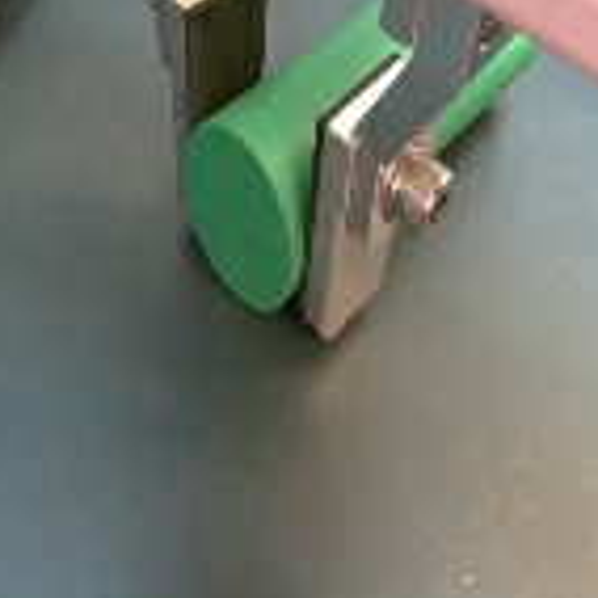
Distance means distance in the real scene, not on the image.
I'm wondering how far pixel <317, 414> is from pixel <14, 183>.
Close to 8.8 centimetres.
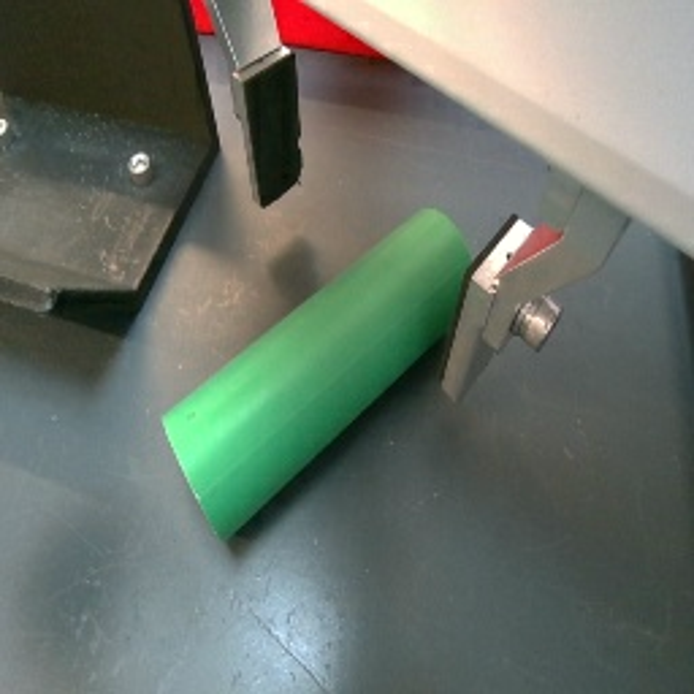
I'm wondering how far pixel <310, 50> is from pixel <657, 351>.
Close to 20.6 centimetres.
